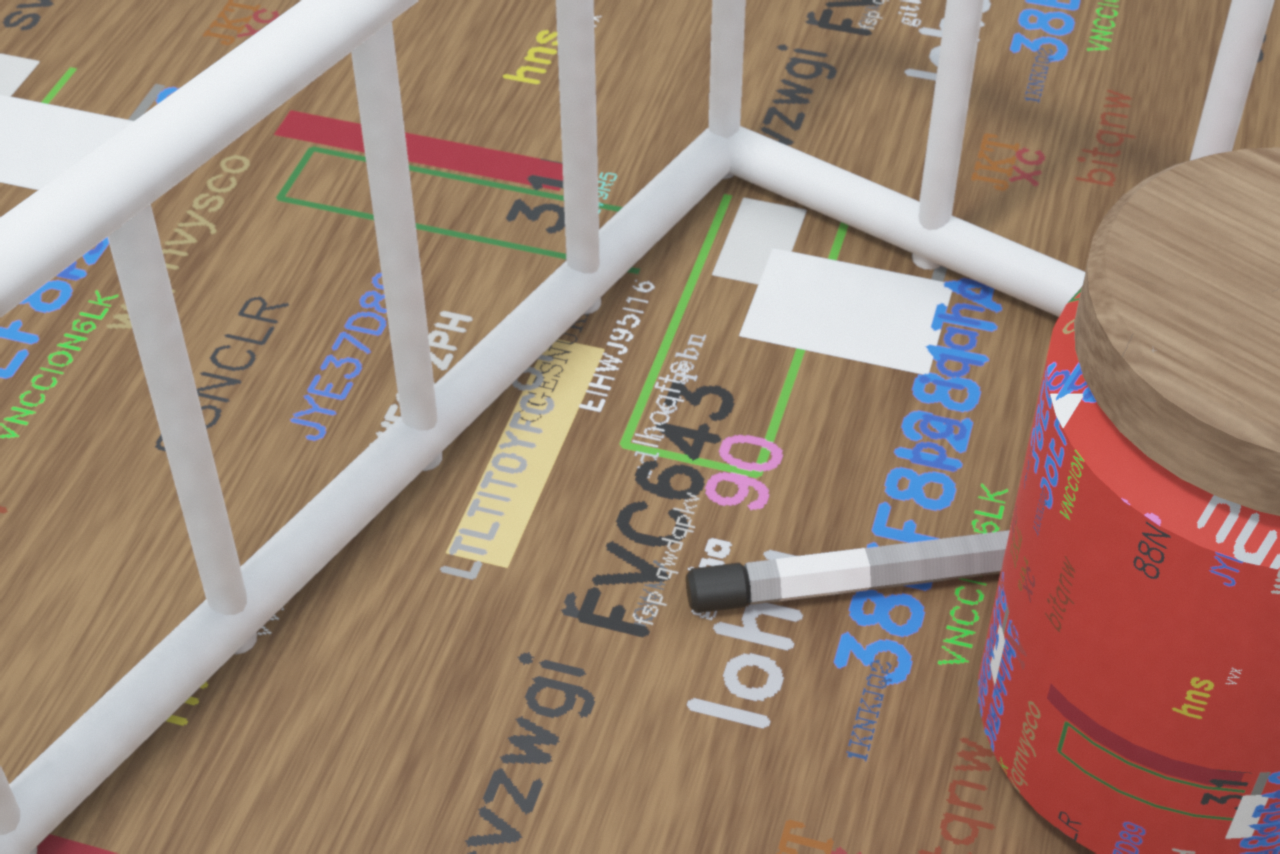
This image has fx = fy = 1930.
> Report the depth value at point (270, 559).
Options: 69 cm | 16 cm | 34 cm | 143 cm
34 cm
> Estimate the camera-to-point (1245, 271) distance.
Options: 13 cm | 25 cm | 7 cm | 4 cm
25 cm
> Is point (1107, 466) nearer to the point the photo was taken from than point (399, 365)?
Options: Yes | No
Yes
